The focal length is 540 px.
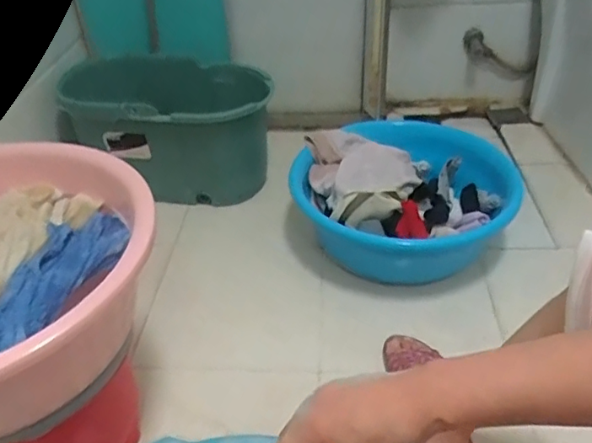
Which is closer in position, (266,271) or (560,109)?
(266,271)

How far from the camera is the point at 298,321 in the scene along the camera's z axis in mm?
914

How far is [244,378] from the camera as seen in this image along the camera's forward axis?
844 millimetres

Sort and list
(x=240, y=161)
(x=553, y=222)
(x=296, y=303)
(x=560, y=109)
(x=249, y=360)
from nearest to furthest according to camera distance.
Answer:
(x=249, y=360) < (x=296, y=303) < (x=553, y=222) < (x=240, y=161) < (x=560, y=109)

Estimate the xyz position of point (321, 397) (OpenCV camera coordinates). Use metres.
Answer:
(0.019, 0.129, 0.395)

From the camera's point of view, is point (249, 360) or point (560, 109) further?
point (560, 109)

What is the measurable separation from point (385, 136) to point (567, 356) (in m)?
0.815

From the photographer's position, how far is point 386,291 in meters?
0.953

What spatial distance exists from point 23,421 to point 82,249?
0.179 meters

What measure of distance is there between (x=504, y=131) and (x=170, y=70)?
813 mm

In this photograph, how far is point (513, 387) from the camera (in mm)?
333

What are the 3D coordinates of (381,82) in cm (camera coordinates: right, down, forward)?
(20.6, -33.3, 129.8)

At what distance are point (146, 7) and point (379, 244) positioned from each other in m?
0.768

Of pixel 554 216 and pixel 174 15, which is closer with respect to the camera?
pixel 554 216

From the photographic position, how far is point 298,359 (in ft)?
2.812

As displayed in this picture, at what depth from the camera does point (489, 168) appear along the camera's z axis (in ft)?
3.375

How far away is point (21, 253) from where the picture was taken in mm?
594

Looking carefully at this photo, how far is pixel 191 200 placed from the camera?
118.0 cm

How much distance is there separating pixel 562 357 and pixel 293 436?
18.5 cm

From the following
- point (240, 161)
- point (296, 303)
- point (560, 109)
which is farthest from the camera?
point (560, 109)

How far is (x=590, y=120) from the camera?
129.5 centimetres

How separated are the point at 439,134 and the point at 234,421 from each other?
652 millimetres

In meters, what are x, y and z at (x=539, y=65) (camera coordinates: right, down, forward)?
(0.600, -0.386, 1.332)
